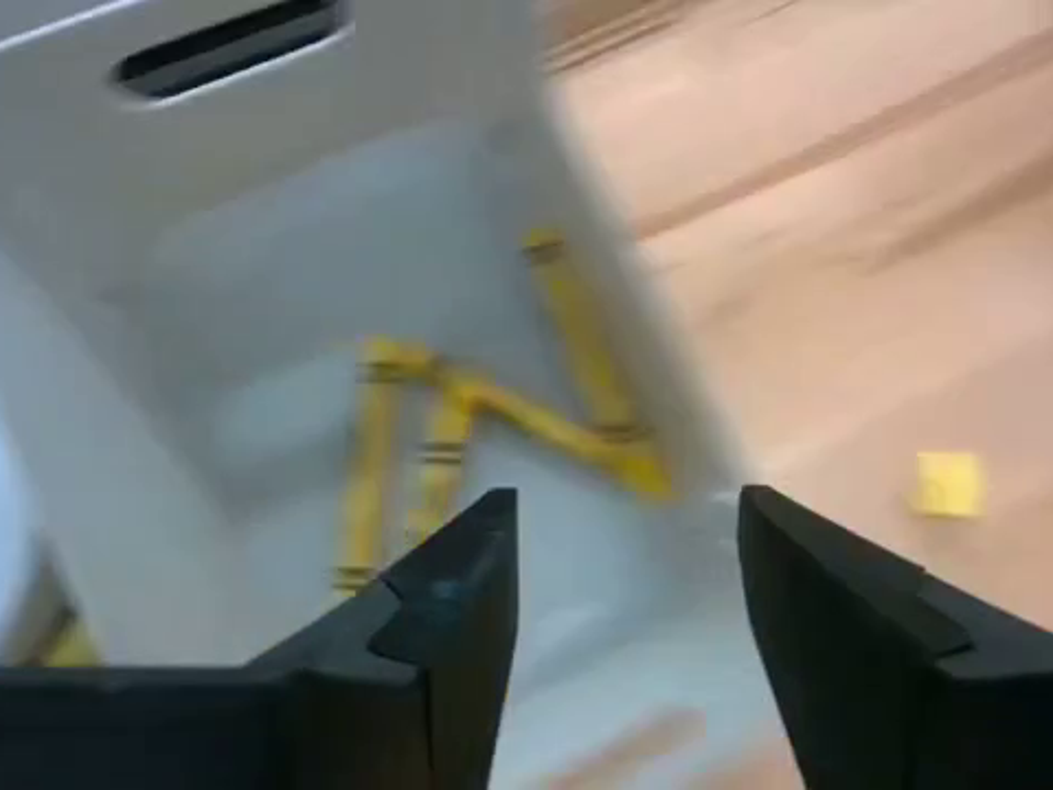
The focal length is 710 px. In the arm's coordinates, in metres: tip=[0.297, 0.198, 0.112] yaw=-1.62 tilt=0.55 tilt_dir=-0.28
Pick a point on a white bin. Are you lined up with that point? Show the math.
White bin: pixel (126, 286)
Where the gripper would land: (556, 530)
Error right in the picture ≈ -0.122 m
Error up in the picture ≈ 0.067 m
Picture right, in the arm's axes = (cos(yaw), sin(yaw)) = (cos(-1.62), sin(-1.62)) = (-0.049, -0.999)
Picture up, in the arm's axes = (-sin(yaw), cos(yaw)) = (0.999, -0.049)
Move = error right × picture right + error up × picture up = -0.122 × (-0.049, -0.999) + 0.067 × (0.999, -0.049) = (0.073, 0.119) m
Goal = tip + move = (0.297, 0.198) + (0.073, 0.119) = (0.370, 0.317) m
Length of the move = √(0.073² + 0.119²) = 0.140 m
Lined up (within 0.02 m)? 0.140 ≥ 0.02, so no
